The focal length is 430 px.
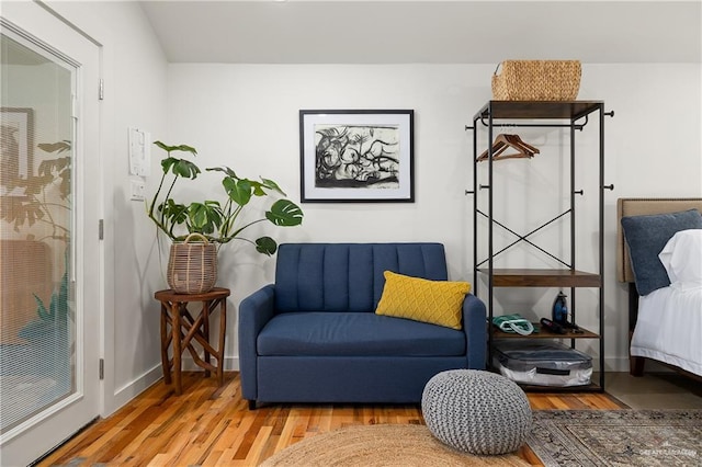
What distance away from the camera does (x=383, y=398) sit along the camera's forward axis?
240 centimetres

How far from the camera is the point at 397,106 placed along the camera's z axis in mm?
3227

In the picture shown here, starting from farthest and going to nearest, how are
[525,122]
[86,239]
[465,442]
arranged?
[525,122]
[86,239]
[465,442]

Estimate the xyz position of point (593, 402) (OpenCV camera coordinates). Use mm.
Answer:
(1420, 991, 2520)

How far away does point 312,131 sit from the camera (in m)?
3.22

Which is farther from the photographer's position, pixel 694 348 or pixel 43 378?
pixel 694 348

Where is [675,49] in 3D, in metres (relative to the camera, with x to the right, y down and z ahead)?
(2.31, -1.31, 3.07)

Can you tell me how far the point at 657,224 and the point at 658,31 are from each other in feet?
4.35

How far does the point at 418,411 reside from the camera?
241 cm

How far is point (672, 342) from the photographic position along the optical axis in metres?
2.57

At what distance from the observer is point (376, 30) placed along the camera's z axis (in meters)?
2.97

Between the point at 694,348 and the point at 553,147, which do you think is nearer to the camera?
the point at 694,348

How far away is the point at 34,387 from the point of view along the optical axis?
1.90 m

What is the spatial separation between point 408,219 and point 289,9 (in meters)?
1.67

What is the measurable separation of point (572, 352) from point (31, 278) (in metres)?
3.03

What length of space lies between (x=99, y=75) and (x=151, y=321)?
158cm

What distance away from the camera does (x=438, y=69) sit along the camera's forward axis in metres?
3.22

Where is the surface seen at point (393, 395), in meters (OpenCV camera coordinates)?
(0.23, 0.90, 2.39)

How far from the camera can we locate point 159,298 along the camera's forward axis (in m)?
2.65

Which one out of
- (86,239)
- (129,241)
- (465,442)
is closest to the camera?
(465,442)

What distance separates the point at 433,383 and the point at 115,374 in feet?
5.87

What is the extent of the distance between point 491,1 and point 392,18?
2.13 feet

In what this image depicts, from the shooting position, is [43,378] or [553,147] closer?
[43,378]
